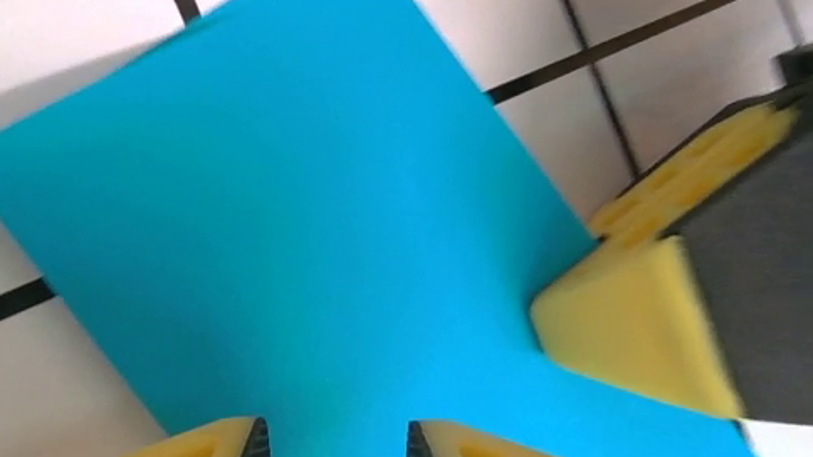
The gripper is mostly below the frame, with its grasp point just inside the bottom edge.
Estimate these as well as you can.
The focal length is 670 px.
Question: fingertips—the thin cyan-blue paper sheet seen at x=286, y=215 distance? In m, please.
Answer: Close to 0.049m.

